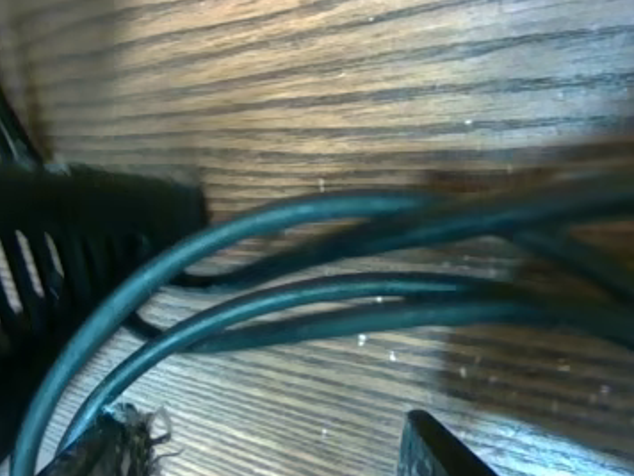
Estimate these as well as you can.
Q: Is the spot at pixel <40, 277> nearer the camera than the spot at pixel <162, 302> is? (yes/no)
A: yes
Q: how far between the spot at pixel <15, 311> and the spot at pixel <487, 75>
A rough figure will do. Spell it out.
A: eighty-nine millimetres
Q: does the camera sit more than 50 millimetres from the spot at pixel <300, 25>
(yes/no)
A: yes
